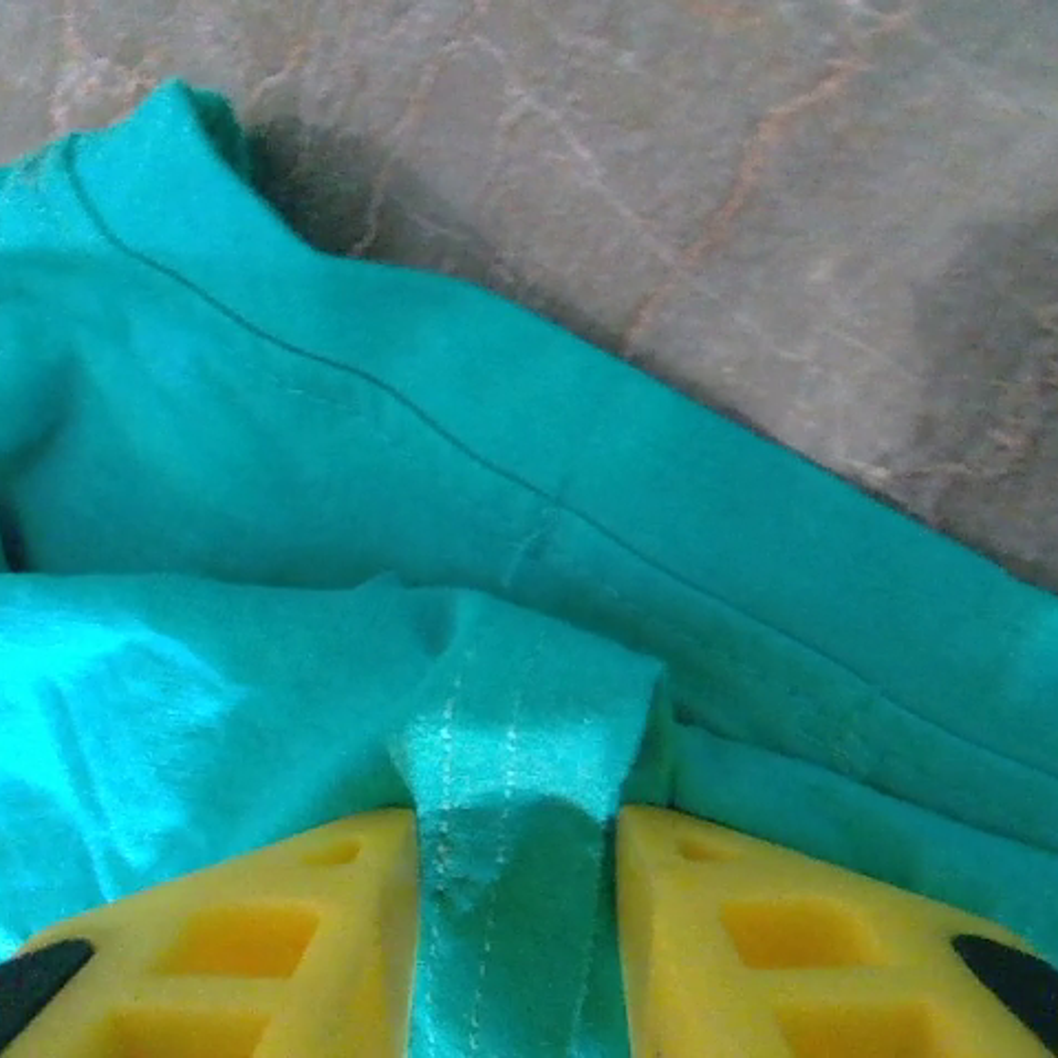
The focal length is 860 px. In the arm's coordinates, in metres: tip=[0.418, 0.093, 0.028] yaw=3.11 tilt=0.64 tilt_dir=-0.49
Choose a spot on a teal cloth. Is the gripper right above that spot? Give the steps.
Teal cloth: pixel (219, 538)
Spot straight below the gripper: (517, 845)
Error right in the picture ≈ -0.047 m
Error up in the picture ≈ 0.029 m
Picture right, in the arm's axes = (cos(yaw), sin(yaw)) = (cos(3.11), sin(3.11)) = (-1.000, 0.032)
Picture up, in the arm's axes = (-sin(yaw), cos(yaw)) = (-0.032, -1.000)
Move = error right × picture right + error up × picture up = -0.047 × (-1.000, 0.032) + 0.029 × (-0.032, -1.000) = (0.046, -0.031) m
Goal = tip + move = (0.418, 0.093) + (0.046, -0.031) = (0.464, 0.062) m
Length of the move = √(0.046² + (-0.031)²) = 0.055 m
Lined up (within 0.02 m)? 0.055 ≥ 0.02, so no
